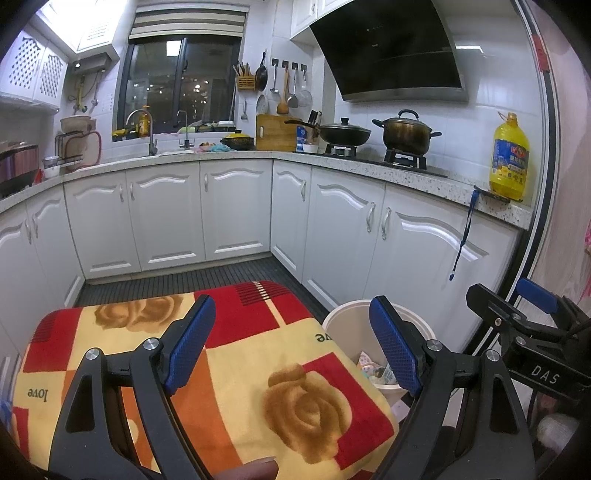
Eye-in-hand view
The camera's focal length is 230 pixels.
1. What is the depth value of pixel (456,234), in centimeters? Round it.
48
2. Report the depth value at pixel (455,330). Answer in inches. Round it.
19
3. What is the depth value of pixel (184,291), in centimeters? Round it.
122
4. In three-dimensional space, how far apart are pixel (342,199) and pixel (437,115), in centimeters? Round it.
75
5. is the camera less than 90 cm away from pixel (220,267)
no
